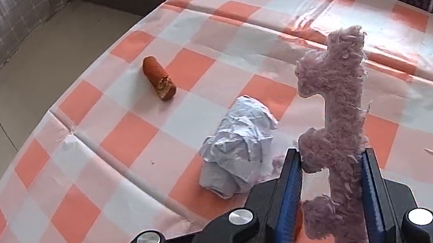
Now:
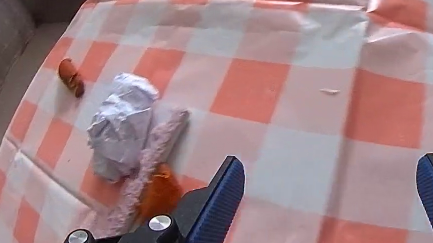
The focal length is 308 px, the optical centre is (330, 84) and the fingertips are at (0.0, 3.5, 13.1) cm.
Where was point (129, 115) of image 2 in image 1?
[261, 140]
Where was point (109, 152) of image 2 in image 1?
[238, 170]
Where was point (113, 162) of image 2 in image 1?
[239, 180]
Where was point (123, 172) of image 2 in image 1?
[241, 190]
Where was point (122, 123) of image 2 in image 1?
[254, 146]
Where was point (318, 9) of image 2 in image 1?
[419, 82]
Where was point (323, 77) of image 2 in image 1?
[426, 140]
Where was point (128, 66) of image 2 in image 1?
[233, 87]
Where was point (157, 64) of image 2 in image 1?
[269, 94]
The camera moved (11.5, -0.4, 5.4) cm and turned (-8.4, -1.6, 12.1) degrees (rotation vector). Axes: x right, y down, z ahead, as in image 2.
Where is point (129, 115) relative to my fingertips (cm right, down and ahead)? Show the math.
In image 1: (261, 140)
Lens distortion: too large to triangulate
Depth by eye ≈ 20.5 cm
Right of the camera ≈ -15.9 cm
Down from the camera ≈ 2.5 cm
From the fingertips = (right, down, depth) − fingertips = (-15.9, 2.5, 20.5) − (0.0, 3.5, 13.1) = (-15.9, -1.0, 7.4) cm
Is that point where the fingertips would close? no
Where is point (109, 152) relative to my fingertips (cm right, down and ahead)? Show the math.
In image 1: (238, 170)
Lens distortion: too large to triangulate
Depth by eye ≈ 18.7 cm
Right of the camera ≈ -16.9 cm
Down from the camera ≈ 5.2 cm
From the fingertips = (right, down, depth) − fingertips = (-16.9, 5.2, 18.7) − (0.0, 3.5, 13.1) = (-16.9, 1.7, 5.6) cm
Is that point where the fingertips would close? no
